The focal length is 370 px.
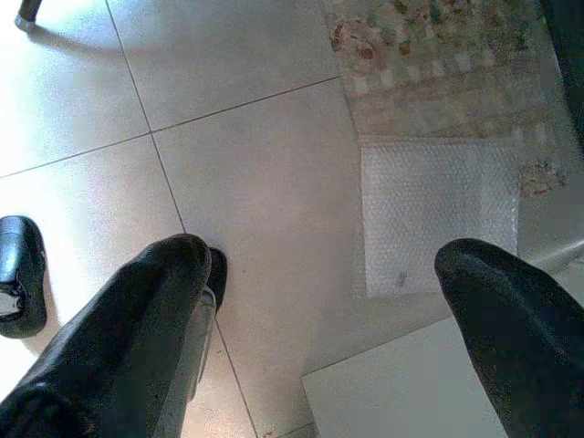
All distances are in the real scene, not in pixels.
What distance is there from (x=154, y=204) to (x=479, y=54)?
0.64 meters

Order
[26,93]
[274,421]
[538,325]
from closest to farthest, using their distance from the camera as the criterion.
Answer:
[538,325], [26,93], [274,421]

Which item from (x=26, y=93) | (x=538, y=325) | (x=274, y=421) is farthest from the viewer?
(x=274, y=421)

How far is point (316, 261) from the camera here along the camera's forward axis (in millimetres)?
648

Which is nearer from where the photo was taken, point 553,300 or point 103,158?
point 553,300

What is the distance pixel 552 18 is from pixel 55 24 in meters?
0.86

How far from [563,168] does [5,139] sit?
0.97 metres

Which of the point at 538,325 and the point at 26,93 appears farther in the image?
the point at 26,93

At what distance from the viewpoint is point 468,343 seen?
0.294ft

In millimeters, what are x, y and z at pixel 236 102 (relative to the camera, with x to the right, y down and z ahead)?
(-94, -189, 618)

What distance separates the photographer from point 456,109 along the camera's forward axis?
0.67m

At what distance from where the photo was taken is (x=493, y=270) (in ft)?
0.26

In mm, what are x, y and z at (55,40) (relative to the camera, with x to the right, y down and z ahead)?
(-378, -278, 582)

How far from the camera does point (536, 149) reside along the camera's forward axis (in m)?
0.69

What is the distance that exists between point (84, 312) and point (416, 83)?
691mm

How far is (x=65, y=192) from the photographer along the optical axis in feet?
1.94

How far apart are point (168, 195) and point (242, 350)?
29.6 centimetres

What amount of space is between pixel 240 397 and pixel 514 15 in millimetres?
852

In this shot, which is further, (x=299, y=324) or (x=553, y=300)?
(x=299, y=324)

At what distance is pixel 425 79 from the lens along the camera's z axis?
65.7 cm

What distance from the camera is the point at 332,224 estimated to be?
64.7 centimetres

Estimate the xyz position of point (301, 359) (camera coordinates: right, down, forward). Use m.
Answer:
(0.015, 0.257, 0.655)

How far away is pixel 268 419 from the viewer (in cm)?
65.4
